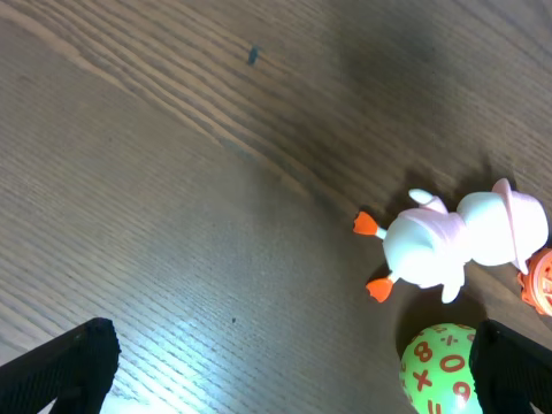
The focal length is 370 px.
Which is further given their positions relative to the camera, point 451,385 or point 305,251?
point 305,251

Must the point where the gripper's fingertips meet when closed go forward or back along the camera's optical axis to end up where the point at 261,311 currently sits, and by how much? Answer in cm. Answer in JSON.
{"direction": "forward", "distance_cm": 17.3}

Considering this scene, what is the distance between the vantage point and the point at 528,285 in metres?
0.263

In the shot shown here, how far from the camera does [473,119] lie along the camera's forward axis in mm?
289

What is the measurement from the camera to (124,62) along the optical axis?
0.919 ft

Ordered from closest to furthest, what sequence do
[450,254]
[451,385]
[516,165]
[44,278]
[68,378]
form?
[68,378] < [451,385] < [450,254] < [44,278] < [516,165]

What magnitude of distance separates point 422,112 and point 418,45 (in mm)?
55

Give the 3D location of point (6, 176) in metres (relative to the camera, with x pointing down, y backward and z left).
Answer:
(-0.022, -0.268, 0.191)

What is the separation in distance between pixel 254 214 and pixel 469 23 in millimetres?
233

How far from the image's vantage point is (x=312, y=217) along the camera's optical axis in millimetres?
276

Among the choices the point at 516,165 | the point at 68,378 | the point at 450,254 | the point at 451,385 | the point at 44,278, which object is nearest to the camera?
the point at 68,378

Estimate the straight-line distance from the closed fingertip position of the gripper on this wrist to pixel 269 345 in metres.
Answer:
0.183

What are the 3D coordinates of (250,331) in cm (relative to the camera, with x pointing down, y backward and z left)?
(8.9, -26.6, 1.8)

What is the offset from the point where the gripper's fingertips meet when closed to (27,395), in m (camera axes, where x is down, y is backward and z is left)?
(0.000, 0.027, 0.047)

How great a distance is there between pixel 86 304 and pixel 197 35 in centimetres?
21.2

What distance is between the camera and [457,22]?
0.971 feet

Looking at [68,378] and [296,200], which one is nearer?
[68,378]

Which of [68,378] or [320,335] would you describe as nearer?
[68,378]

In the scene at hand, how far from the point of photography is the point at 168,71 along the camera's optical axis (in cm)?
28.1

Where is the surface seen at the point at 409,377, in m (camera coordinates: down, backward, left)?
(0.107, -0.231, -0.084)

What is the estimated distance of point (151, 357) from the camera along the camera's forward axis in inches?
10.29

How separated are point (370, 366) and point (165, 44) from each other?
0.283 meters

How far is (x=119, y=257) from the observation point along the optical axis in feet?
0.875

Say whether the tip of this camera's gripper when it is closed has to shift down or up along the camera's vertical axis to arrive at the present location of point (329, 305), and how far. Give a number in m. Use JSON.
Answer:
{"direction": "down", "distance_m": 0.038}

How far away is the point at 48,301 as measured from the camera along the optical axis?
0.262 m

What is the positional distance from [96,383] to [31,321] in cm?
21.6
